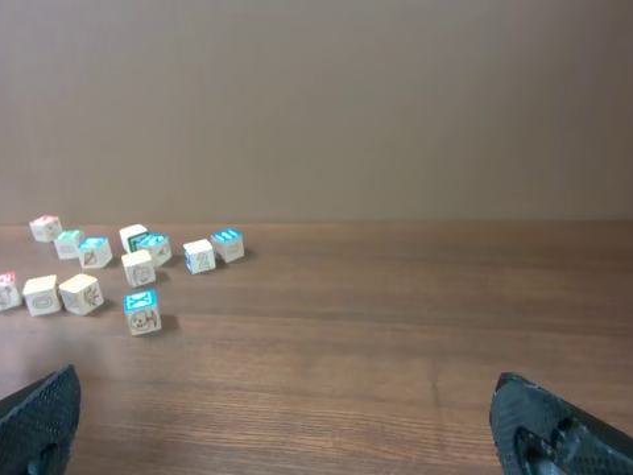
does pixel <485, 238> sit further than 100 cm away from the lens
no
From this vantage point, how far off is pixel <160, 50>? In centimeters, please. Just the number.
54.9
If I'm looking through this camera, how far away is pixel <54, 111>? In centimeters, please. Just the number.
59.1
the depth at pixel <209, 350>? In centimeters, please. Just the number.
38.5
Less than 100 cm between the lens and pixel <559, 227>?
yes
